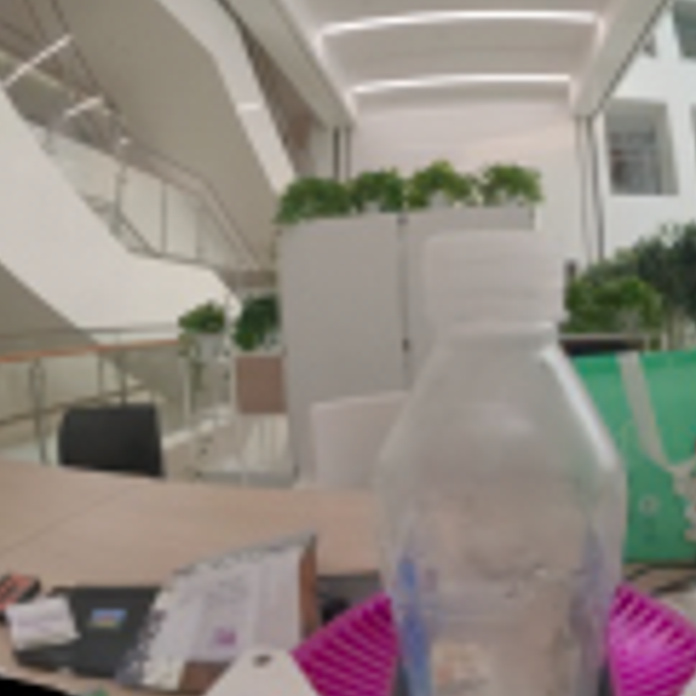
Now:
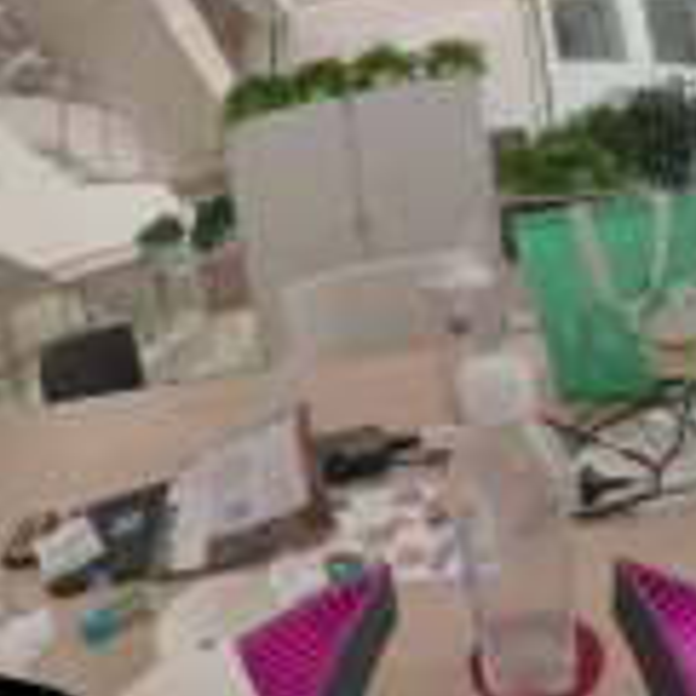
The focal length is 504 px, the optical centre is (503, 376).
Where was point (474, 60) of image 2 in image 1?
[529, 187]
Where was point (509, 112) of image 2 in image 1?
[561, 243]
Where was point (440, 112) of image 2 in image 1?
[489, 237]
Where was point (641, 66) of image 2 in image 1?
[692, 200]
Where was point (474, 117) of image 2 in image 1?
[526, 247]
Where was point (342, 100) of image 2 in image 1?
[397, 216]
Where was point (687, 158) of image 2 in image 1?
out of view
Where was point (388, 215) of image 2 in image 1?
[430, 338]
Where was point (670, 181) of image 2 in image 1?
out of view
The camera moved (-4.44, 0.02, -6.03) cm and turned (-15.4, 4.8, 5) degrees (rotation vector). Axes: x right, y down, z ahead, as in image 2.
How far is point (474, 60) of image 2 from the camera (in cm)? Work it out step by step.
In image 1: (529, 187)
Lens distortion: too large to triangulate
Depth by eye ≈ 257.2 cm
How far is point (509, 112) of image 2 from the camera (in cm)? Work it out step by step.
In image 1: (561, 243)
Lens distortion: too large to triangulate
Depth by eye ≈ 556.9 cm
